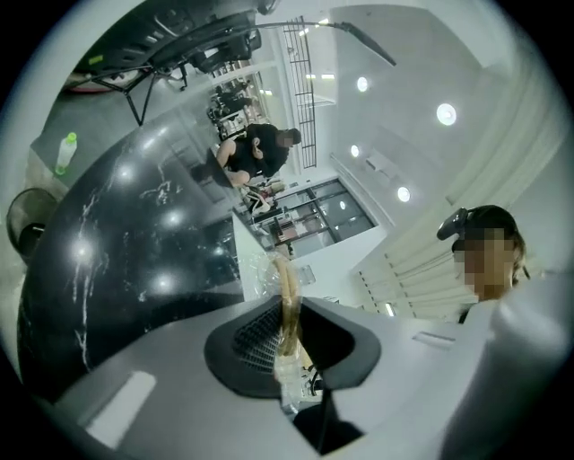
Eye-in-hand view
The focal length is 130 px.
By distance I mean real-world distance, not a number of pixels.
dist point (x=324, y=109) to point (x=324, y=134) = 131.4 cm
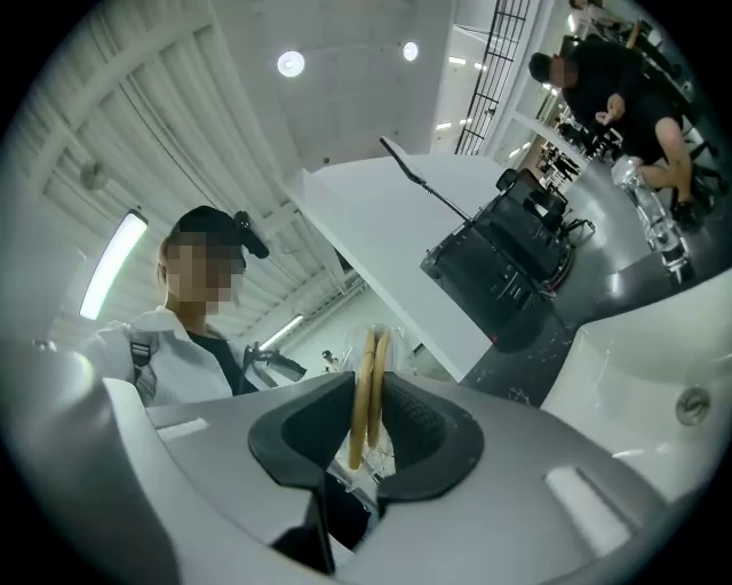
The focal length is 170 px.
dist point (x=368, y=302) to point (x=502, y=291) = 393.0 cm
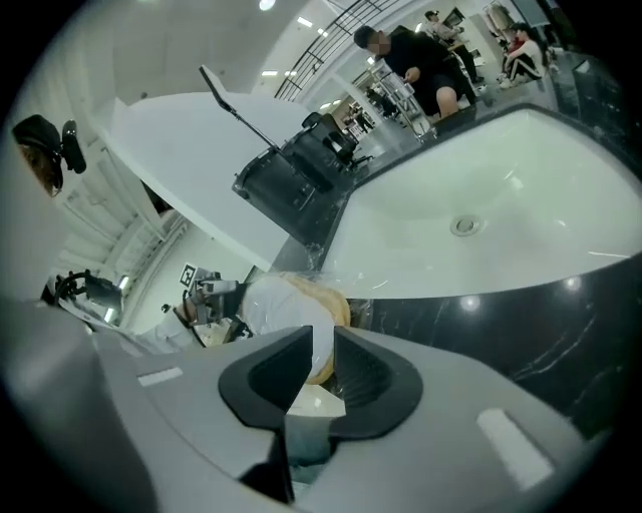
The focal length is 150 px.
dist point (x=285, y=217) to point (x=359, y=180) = 92.0 cm
